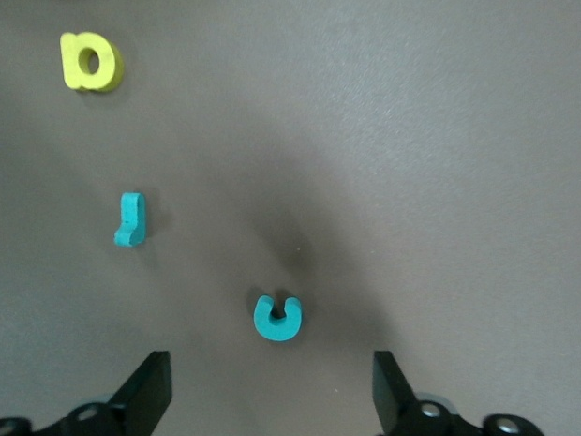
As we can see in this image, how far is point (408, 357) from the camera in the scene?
0.191m

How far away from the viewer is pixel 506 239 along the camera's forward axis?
0.176 metres

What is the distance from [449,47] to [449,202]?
0.071m

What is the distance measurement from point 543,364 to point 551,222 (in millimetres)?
76

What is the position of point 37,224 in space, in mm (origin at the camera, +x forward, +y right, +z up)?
(193, -134, -4)

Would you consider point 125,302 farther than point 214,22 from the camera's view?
Yes

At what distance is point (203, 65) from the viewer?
0.173 meters

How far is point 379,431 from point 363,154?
15.3 centimetres

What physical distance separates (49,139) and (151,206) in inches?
2.40

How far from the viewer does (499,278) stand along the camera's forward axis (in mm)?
180

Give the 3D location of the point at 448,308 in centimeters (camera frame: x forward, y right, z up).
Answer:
(18.5, 8.1, -4.6)

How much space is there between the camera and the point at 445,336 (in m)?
0.187

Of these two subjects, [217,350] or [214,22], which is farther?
[217,350]

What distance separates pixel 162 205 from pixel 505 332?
7.43 inches

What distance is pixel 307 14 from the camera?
166mm

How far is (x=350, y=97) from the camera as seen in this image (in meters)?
0.171

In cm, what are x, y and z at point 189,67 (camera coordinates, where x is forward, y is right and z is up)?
(17.4, -4.8, 7.1)

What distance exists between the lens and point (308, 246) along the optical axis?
18.4 cm

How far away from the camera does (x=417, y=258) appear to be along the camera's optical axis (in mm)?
181

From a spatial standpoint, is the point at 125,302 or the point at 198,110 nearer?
the point at 198,110

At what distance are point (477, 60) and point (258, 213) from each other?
0.124 m
